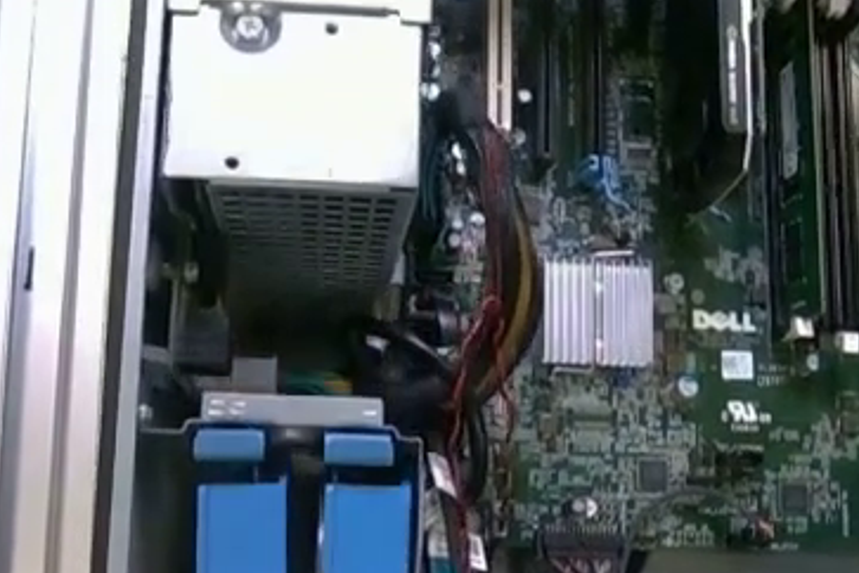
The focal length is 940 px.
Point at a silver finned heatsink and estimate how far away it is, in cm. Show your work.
Location: (602, 301)
Endpoints: (598, 259), (598, 365)
Apparent span = 365 - 259 = 106 px
Physical span ≈ 4.3 cm
Distance from the camera = focal length · physical span / apparent span = 940 · 4.3 / 106 = 38.1 cm
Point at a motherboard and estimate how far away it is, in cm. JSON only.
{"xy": [812, 344], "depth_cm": 37.6}
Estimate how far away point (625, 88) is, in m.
0.39
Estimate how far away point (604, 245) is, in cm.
37.8
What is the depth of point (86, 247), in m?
0.39
